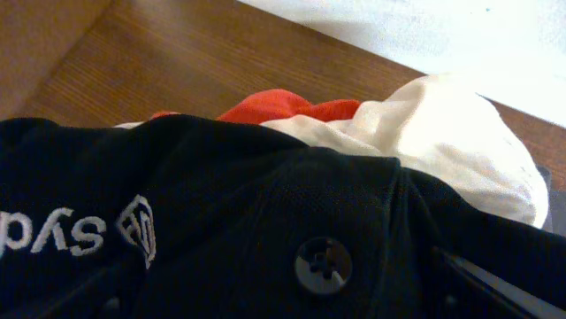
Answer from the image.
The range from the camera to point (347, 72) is 23.9 centimetres.
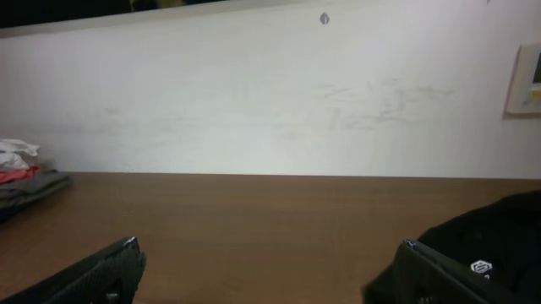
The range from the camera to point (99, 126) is 71.3 centimetres.
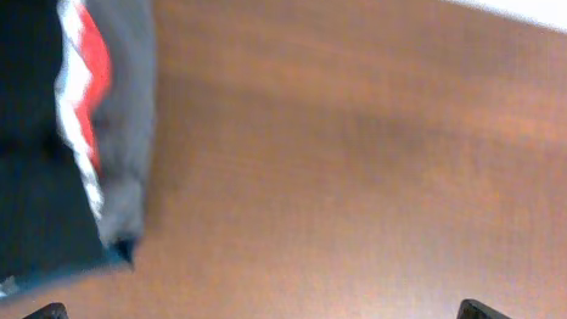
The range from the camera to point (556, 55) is 49.5 centimetres.
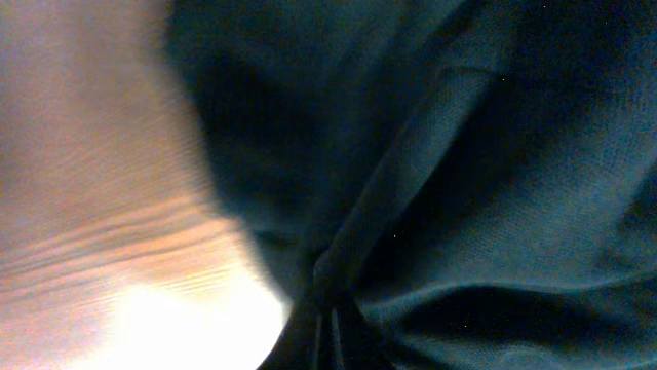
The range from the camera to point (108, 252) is 20.5 centimetres.
